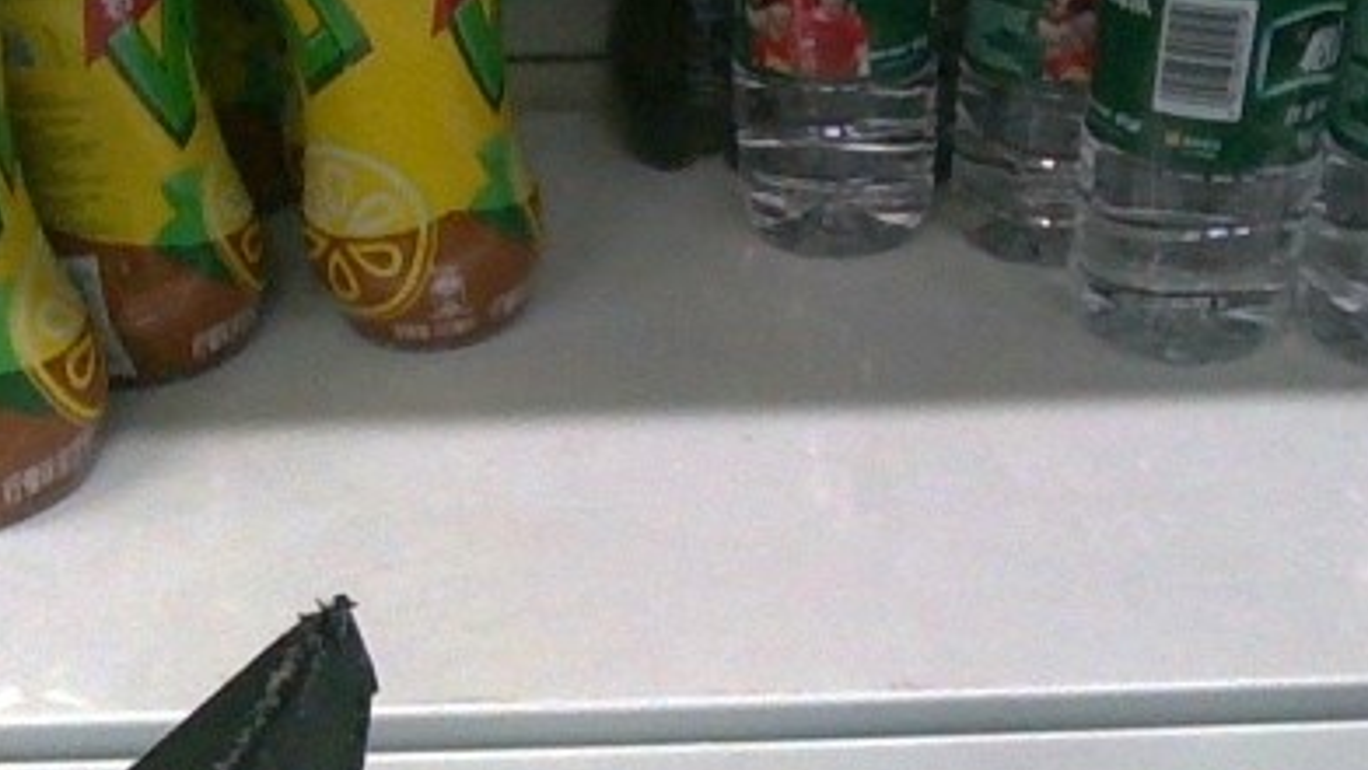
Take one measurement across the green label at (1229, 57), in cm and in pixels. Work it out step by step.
Physical span ≈ 5.8 cm
Opposite edges: (1098, 46), (1332, 67)
Span in pixels = √((1332 − 1098)² + (67 − 46)²) = 235 px
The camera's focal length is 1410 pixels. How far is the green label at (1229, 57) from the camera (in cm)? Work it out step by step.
Distance from the camera = focal length × physical span / span in pixels = 1410 × 5.8 / 235 = 34.8 cm
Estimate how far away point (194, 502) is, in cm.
33.9
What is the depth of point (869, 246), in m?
0.45
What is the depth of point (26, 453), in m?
0.32
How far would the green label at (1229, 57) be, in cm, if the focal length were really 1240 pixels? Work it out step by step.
Distance from the camera = focal length × physical span / span in pixels = 1240 × 5.8 / 235 = 30.6 cm
